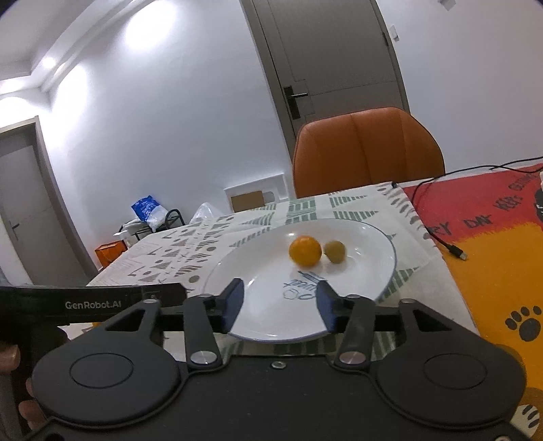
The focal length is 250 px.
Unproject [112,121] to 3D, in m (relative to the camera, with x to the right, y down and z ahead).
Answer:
(-1.484, -0.916, 1.770)

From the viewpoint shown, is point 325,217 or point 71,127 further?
point 71,127

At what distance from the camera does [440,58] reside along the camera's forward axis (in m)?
0.80

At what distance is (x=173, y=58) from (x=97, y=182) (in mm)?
1444

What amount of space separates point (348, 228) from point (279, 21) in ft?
5.62

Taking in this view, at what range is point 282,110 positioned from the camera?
1.59m

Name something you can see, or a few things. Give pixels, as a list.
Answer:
- black cable (454,250)

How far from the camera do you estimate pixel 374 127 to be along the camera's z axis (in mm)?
729

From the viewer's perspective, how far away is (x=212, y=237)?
0.50 m

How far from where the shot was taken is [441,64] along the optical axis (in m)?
0.81

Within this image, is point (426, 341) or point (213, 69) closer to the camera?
point (426, 341)

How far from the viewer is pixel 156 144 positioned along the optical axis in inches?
71.21

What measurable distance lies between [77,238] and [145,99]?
169.1 centimetres

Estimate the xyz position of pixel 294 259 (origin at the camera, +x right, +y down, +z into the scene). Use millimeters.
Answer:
(19, 42, 304)

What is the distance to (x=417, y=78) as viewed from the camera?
1126mm

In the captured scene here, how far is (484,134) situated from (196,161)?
71.93 inches

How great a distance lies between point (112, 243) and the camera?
225.1 centimetres

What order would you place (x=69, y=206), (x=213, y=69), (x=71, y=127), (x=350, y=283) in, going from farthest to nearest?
(x=69, y=206), (x=71, y=127), (x=213, y=69), (x=350, y=283)
